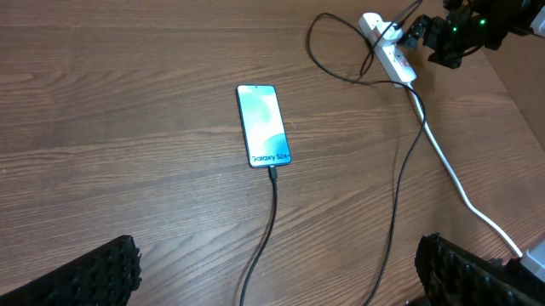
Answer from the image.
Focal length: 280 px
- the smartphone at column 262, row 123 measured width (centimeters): 7.5
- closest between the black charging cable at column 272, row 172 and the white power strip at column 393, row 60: black charging cable
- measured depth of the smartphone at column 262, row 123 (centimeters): 49.0
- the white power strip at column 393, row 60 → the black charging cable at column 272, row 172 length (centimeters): 42.6
